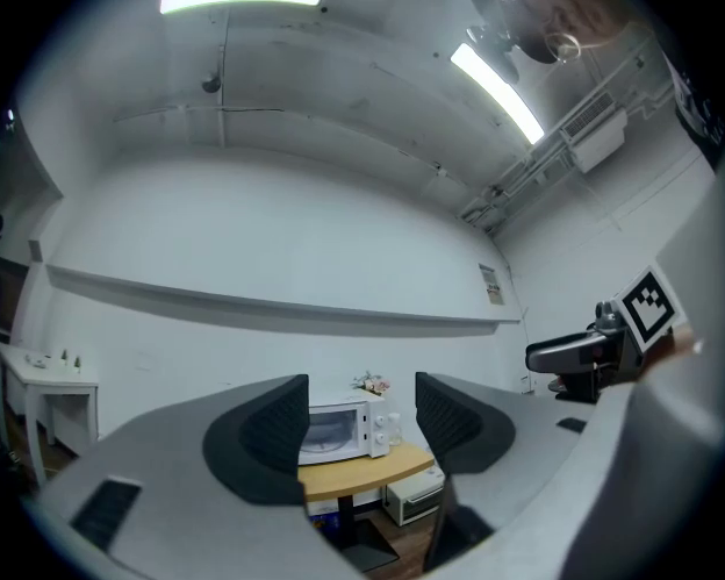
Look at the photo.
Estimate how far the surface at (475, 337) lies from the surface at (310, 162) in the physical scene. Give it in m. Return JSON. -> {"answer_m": 2.63}
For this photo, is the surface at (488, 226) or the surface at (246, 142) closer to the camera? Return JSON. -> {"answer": "surface at (246, 142)"}
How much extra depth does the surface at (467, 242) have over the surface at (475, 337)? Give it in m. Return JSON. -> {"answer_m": 0.43}
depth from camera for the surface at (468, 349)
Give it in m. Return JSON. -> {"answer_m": 1.63}
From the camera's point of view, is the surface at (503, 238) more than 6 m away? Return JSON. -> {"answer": false}
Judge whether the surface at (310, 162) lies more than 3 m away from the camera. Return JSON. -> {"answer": false}
